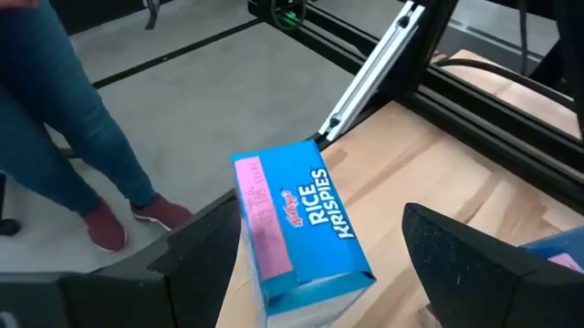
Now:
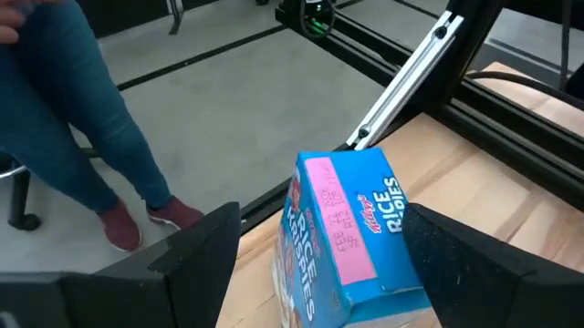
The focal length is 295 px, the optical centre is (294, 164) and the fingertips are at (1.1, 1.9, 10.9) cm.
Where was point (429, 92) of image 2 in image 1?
[397, 80]
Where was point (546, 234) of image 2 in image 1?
[504, 211]
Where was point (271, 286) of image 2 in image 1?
[248, 273]
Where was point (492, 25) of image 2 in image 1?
[451, 13]
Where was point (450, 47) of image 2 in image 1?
[414, 36]
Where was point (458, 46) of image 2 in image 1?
[421, 34]
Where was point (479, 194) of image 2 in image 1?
[445, 176]
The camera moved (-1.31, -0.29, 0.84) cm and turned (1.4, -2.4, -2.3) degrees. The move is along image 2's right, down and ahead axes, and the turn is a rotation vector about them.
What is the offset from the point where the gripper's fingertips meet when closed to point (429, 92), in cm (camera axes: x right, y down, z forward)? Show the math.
Match in image 1: (397, 80)
Lens distortion: small
Corrected for the turn = (397, 80) rotated by (-1.4, 2.4, 2.3) degrees = (414, 91)
Shift in x = 414 - 429 = -15 px
Pixels from centre = 414 - 294 = 120 px
Depth = (focal length * move right - pixels from centre * move ahead) / shift = (295 * (-1.31) - 120 * 0.84) / (-15) = (-386.45 - 100.8) / (-15) = -487.25 / (-15) = 32.5 cm
Right of the camera = (x - centre x) * depth / focal length = (429 - 294) * 32.5 / 295 = 14.9 cm
Down from the camera = (y - centre y) * depth / focal length = (92 - 164) * 32.5 / 295 = -7.9 cm
From the fingertips = (right, down, depth) - fingertips = (14.9, -7.9, 32.5) - (1.1, 1.9, 10.9) = (13.8, -9.8, 21.6) cm
Between the fingers? no
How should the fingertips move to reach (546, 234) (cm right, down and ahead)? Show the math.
Match in image 1: (504, 211)
Lens distortion: small
Corrected for the turn = (504, 211) rotated by (-1.4, 2.4, 2.3) degrees = (522, 229)
Shift in x = 522 - 546 = -24 px
Pixels from centre = 522 - 294 = 228 px
Depth = (focal length * move right - pixels from centre * move ahead) / shift = (295 * (-1.31) - 228 * 0.84) / (-24) = (-386.45 - 191.52) / (-24) = -577.97 / (-24) = 24.1 cm
Right of the camera ≈ 20.8 cm
Down from the camera ≈ 5.8 cm
From the fingertips = (right, down, depth) - fingertips = (20.8, 5.8, 24.1) - (1.1, 1.9, 10.9) = (19.7, 3.9, 13.2) cm
Between the fingers? no
